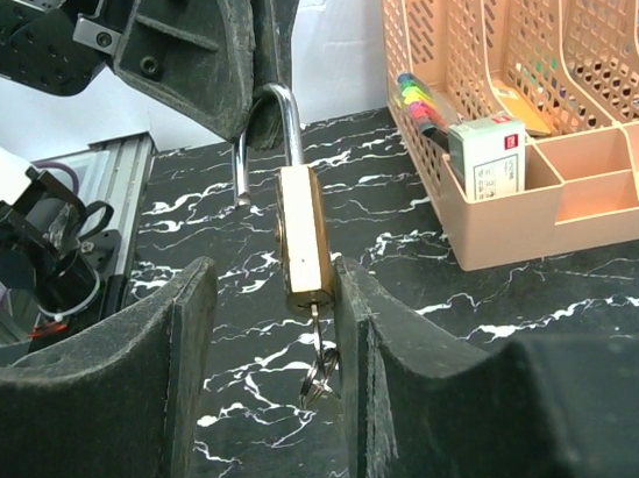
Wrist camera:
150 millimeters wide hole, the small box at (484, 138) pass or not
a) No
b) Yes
b
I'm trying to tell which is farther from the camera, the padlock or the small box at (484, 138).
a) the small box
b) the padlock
a
